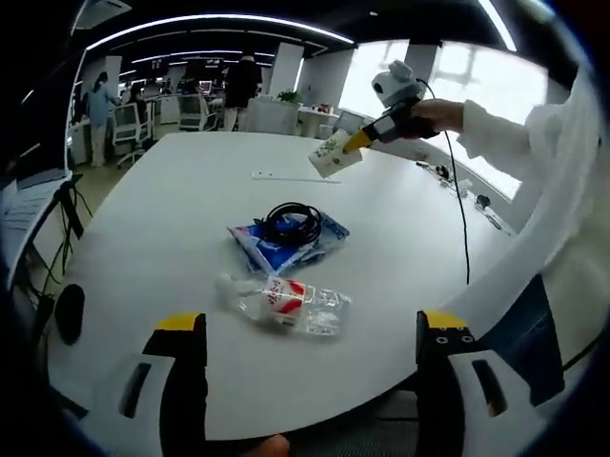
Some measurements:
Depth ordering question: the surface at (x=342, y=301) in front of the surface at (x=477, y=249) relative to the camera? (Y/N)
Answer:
Y
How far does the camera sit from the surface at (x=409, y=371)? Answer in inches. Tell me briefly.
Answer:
That's 8.2 in.
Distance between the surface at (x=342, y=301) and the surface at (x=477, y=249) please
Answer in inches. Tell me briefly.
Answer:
The distance is about 26.1 in.
